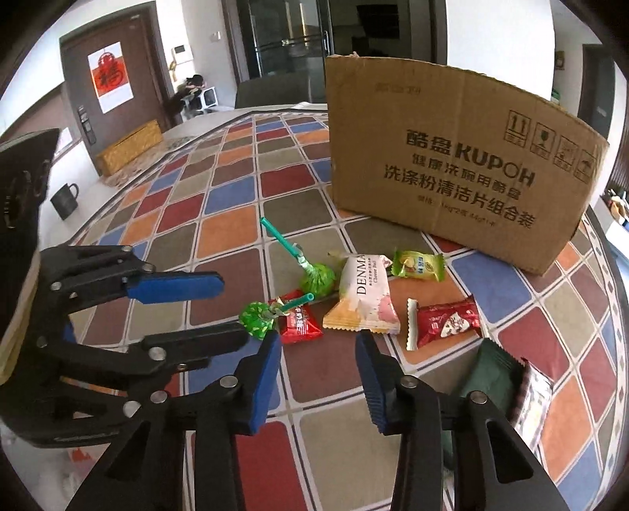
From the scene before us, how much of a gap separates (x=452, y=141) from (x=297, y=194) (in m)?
0.18

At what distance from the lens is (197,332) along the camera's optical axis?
0.10 m

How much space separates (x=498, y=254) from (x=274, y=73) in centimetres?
199.2

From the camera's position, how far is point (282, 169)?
0.32m

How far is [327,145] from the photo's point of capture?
0.37 meters

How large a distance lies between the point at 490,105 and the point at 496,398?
0.602ft

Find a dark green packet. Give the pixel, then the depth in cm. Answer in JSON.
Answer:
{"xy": [491, 377], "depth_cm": 11.3}

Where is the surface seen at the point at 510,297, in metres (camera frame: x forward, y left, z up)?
(0.157, -0.164, -0.023)

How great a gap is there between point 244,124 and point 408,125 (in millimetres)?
577

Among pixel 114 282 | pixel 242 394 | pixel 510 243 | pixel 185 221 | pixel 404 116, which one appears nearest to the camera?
pixel 242 394

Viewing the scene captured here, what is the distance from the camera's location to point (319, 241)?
219 mm

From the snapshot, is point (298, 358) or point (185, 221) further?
point (185, 221)

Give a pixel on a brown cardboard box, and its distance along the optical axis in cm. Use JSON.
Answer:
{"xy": [452, 164], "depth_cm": 14.5}

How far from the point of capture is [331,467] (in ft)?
0.34

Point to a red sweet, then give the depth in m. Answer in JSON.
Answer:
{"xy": [444, 320], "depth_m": 0.136}

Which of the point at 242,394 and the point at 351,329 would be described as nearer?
the point at 242,394

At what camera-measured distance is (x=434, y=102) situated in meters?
0.12

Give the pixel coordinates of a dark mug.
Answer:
[65, 200]

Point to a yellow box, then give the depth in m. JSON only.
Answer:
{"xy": [130, 151], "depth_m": 0.582}

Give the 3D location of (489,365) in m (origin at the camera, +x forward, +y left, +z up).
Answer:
(0.119, -0.111, -0.061)

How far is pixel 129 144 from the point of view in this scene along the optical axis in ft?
1.85

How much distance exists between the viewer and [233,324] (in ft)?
0.38

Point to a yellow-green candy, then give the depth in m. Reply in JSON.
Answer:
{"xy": [419, 265], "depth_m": 0.171}
